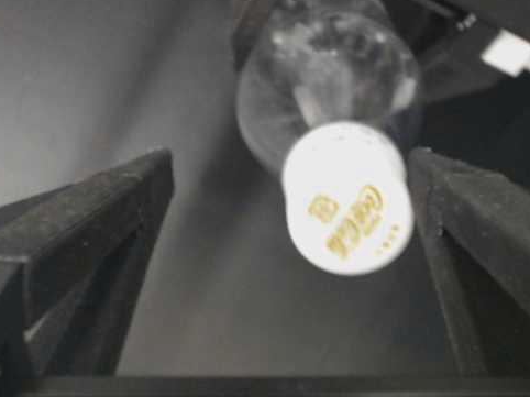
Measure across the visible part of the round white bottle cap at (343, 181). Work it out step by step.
Real size: about 3.8 cm
Edge pixels: (334, 123), (359, 274)
Size in pixels = sqrt((359 - 334)^2 + (274 - 123)^2) = 153 px
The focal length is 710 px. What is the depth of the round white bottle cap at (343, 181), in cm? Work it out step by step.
Depth = focal length * real size / size in pixels = 710 * 3.8 / 153 = 17.6 cm
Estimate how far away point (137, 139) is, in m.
0.371
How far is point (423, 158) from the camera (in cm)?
14.2
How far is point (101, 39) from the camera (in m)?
0.354
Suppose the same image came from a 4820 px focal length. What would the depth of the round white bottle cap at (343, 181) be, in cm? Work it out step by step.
Depth = focal length * real size / size in pixels = 4820 * 3.8 / 153 = 119.7 cm
